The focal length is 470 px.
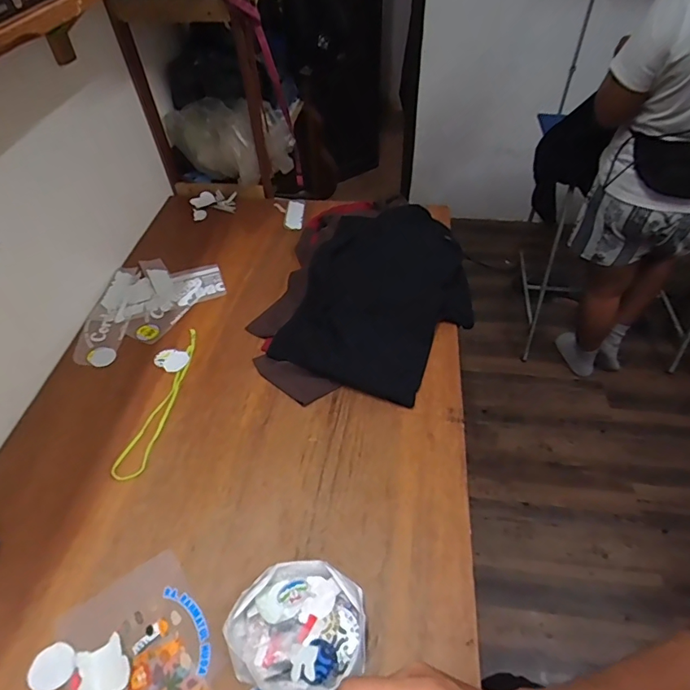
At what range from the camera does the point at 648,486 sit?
5.492ft

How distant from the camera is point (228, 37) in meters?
1.35

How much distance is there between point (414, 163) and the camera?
8.348 ft

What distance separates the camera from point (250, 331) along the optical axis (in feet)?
3.62

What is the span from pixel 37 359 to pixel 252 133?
84.0cm

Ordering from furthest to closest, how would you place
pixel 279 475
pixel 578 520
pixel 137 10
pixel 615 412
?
pixel 615 412
pixel 578 520
pixel 137 10
pixel 279 475

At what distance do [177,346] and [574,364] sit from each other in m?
1.65

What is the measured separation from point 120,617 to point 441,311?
0.86m

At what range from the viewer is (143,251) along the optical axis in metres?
1.33

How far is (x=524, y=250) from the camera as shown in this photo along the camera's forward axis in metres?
2.40

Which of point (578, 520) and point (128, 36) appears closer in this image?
point (128, 36)

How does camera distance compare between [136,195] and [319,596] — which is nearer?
[319,596]

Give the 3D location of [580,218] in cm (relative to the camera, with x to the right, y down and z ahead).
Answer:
(78.8, -42.4, 157.1)

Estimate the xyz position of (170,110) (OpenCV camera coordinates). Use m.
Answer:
(-0.549, -0.738, 1.476)

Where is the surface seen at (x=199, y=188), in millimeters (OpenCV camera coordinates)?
(-474, -511, 1532)

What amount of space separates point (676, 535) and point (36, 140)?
2.13 metres

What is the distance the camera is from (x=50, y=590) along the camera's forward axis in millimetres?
744

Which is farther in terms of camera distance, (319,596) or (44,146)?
(44,146)

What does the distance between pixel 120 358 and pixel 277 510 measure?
0.53m

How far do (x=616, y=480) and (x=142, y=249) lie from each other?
1.76 meters

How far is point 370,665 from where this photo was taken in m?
0.66

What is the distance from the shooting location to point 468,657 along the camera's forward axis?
67.6 centimetres

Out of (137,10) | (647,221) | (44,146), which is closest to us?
(44,146)
